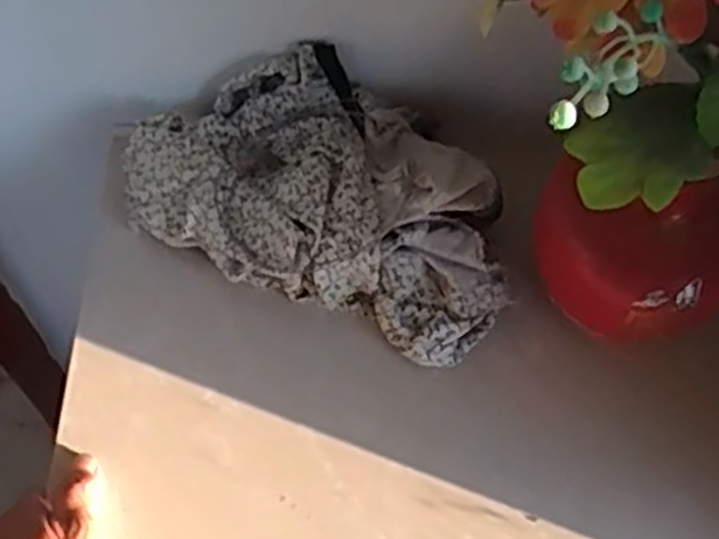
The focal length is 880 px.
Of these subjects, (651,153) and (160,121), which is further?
(160,121)

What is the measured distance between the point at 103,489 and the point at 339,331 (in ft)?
0.555

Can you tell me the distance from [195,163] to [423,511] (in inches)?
10.10

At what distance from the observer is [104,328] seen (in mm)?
575

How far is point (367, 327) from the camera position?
21.70 inches

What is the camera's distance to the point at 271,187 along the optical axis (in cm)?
55.5

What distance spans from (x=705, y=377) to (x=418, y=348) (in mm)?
180

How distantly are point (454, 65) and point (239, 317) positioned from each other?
220 mm

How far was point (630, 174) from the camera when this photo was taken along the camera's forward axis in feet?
1.195

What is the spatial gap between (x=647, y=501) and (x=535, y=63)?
0.938 feet

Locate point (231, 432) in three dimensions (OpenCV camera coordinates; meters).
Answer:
(-0.076, 0.097, 0.518)

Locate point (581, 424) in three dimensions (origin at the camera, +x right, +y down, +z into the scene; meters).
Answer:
(0.135, 0.094, 0.538)

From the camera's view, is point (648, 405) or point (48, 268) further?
point (48, 268)

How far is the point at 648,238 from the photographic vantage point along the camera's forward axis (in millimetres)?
460

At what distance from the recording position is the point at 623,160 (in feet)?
1.182

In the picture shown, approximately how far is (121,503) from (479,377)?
22.5 cm

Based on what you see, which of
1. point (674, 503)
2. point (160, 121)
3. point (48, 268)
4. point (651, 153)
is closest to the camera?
point (651, 153)

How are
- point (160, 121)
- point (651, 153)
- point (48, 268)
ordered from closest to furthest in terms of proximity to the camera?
point (651, 153) < point (160, 121) < point (48, 268)

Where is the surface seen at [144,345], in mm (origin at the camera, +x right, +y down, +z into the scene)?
(-141, 50, 569)

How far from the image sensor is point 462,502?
502mm

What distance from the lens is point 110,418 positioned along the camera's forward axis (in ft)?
1.702

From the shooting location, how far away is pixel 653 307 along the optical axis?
0.461 metres

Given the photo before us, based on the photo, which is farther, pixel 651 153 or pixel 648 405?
pixel 648 405
